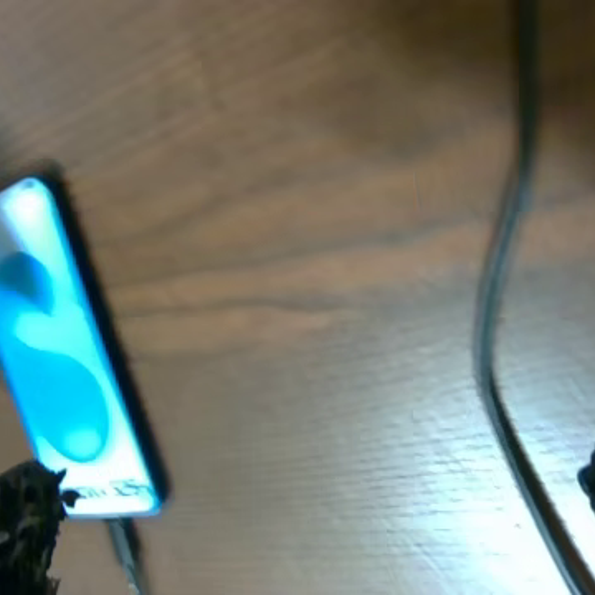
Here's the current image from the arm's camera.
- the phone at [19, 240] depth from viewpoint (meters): 0.23
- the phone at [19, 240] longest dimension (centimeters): 16
